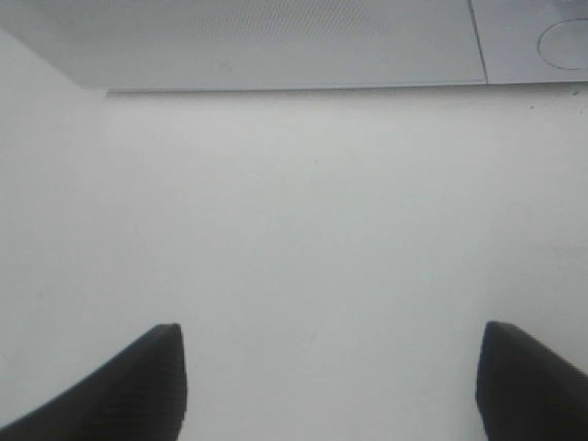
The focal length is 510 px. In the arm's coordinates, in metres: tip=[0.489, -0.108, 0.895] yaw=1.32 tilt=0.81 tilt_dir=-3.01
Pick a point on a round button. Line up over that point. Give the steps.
Round button: at (579, 43)
Spot straight below the gripper: (436, 398)
Gap right in the picture ≈ 0.089 m
Gap up in the picture ≈ 0.162 m
Picture right, in the arm's axes = (cos(yaw), sin(yaw)) = (cos(1.32), sin(1.32)) = (0.248, 0.969)
Picture up, in the arm's axes = (-sin(yaw), cos(yaw)) = (-0.969, 0.248)
Move = gap right × picture right + gap up × picture up = 0.089 × (0.248, 0.969) + 0.162 × (-0.969, 0.248) = (-0.135, 0.126) m
Target = tip + move = (0.489, -0.108) + (-0.135, 0.126) = (0.354, 0.018) m
Distance to move = √((-0.135)² + 0.126²) = 0.185 m
Lined up before the move (within 0.02 m)? 0.185 ≥ 0.02, so no
